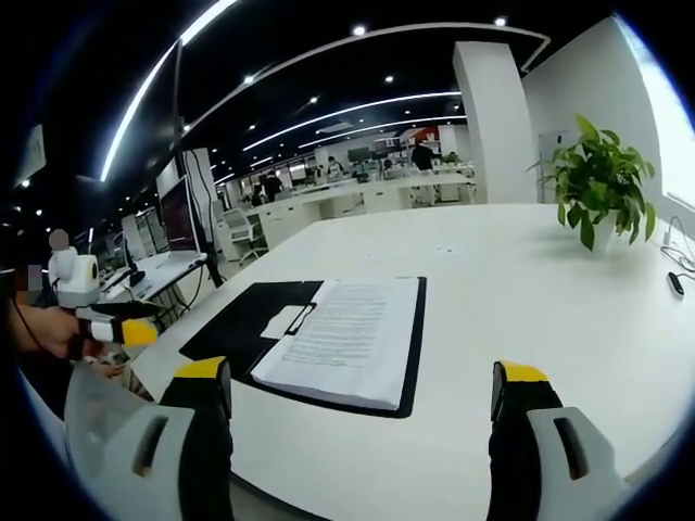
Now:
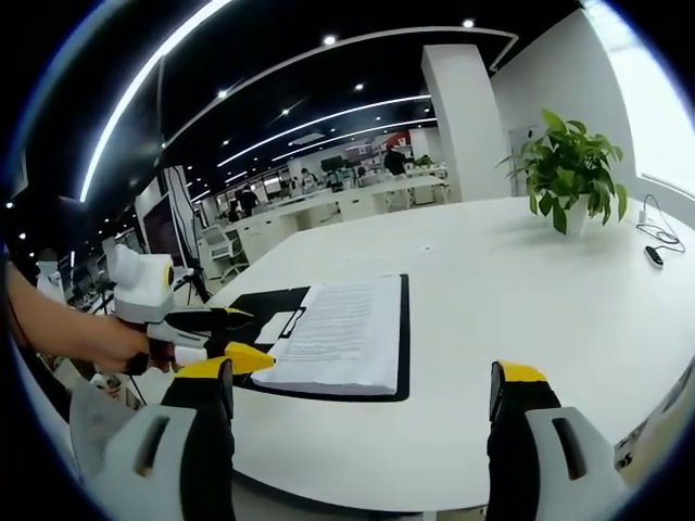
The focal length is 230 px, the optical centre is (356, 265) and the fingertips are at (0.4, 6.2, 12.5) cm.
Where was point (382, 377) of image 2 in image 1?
[386, 391]
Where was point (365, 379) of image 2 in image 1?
[368, 391]
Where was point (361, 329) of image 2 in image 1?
[370, 334]
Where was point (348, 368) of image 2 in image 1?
[351, 376]
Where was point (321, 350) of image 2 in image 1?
[327, 353]
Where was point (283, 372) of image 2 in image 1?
[285, 373]
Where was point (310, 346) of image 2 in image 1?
[315, 347]
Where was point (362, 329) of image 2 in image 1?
[371, 334]
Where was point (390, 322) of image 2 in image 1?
[401, 330]
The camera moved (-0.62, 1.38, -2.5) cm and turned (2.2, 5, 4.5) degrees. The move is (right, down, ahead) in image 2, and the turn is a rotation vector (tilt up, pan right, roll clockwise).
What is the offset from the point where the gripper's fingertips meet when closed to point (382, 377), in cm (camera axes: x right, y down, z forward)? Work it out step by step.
Match in image 1: (386, 391)
Lens distortion: too large to triangulate
Depth ≈ 25.6 cm
Right of the camera ≈ 3.1 cm
Down from the camera ≈ 13.8 cm
Offset = (right, down, depth) - fingertips = (3.1, 13.8, 25.6) - (0.4, 6.2, 12.5) = (2.7, 7.6, 13.1) cm
Is that point where the fingertips would close? no
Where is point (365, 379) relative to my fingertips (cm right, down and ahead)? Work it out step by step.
Match in image 1: (368, 391)
Lens distortion: too large to triangulate
Depth ≈ 25.8 cm
Right of the camera ≈ 1.0 cm
Down from the camera ≈ 14.1 cm
Offset = (right, down, depth) - fingertips = (1.0, 14.1, 25.8) - (0.4, 6.2, 12.5) = (0.6, 7.9, 13.3) cm
Is that point where the fingertips would close? no
